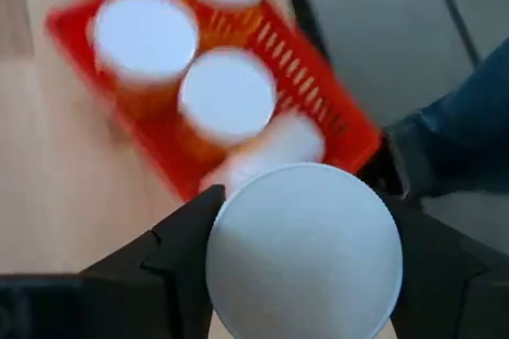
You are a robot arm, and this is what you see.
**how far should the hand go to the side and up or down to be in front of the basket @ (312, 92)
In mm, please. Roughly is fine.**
right by 16 and up by 13

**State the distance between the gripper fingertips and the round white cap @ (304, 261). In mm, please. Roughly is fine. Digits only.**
33

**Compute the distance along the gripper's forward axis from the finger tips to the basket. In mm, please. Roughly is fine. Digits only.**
112

